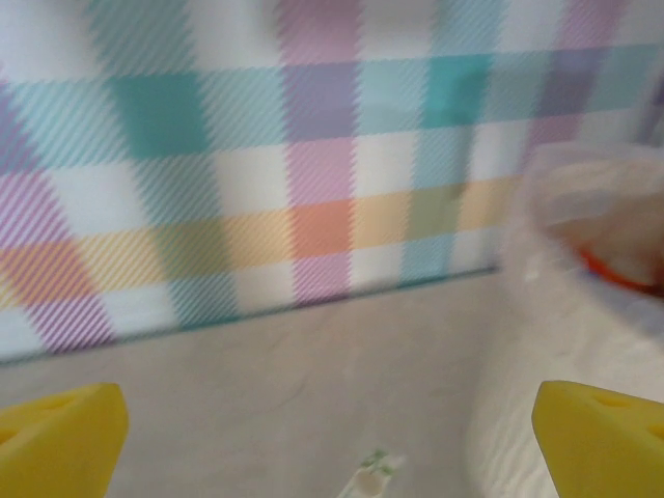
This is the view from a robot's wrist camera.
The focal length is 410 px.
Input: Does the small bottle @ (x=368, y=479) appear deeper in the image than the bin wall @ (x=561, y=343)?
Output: Yep.
